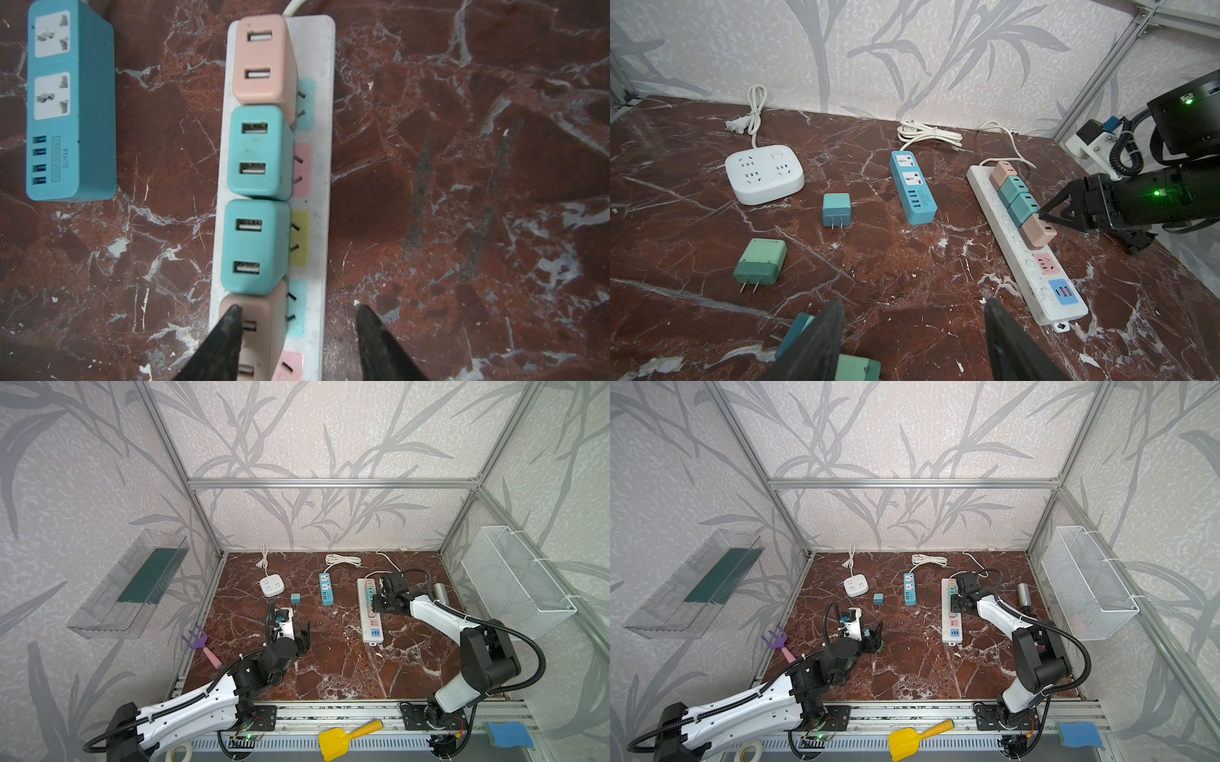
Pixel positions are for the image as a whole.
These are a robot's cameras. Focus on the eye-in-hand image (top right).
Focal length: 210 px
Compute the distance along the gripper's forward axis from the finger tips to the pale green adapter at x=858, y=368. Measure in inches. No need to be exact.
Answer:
2 in.
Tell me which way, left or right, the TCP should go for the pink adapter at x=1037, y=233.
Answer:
Right.
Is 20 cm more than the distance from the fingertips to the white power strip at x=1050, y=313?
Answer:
Nope.
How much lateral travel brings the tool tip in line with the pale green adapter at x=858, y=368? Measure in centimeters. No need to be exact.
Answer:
5 cm left.
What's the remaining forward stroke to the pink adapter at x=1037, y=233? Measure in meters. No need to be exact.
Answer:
0.22 m.
